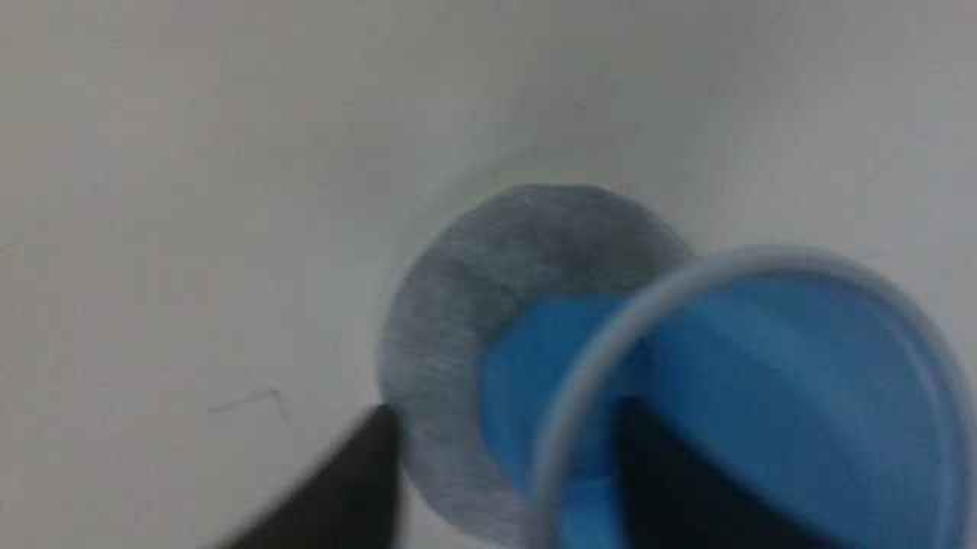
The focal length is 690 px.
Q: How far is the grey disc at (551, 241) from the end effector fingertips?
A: 6.0 centimetres
